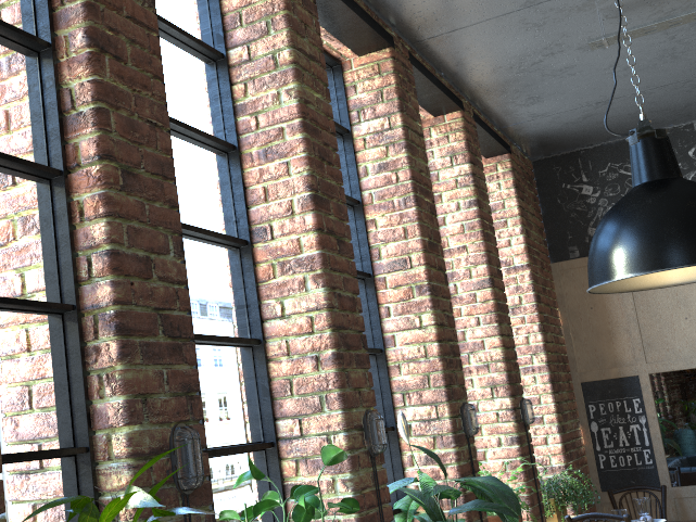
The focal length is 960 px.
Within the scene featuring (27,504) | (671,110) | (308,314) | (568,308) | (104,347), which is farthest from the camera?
(568,308)

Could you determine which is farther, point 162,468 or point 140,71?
point 140,71

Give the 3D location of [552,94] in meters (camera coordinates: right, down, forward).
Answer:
(1.19, -0.99, 6.02)

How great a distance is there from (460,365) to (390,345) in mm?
373

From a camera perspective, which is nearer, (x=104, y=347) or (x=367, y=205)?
(x=104, y=347)

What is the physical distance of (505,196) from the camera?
673 cm

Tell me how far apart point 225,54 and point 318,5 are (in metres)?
0.70

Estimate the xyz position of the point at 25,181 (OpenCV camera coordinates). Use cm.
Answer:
(-70, -17, 202)

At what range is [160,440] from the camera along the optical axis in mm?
2059

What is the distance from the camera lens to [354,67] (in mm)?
4552

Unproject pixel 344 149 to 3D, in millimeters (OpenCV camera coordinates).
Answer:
(-20, -518, 4509)

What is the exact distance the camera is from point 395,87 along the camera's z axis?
447cm

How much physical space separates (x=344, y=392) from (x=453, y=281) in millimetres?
2495

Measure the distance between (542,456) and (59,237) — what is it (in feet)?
16.3

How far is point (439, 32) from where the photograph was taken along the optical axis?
4740 millimetres

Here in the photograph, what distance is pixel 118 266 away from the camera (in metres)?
2.04

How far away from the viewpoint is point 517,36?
196 inches

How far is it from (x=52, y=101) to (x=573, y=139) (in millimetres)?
5505

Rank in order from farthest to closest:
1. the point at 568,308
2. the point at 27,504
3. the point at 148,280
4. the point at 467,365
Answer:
the point at 568,308 > the point at 467,365 > the point at 148,280 > the point at 27,504

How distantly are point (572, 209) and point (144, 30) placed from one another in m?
5.46

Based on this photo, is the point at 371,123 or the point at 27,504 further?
the point at 371,123

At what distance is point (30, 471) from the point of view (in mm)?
1853

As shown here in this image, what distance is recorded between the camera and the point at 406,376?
4.31 metres
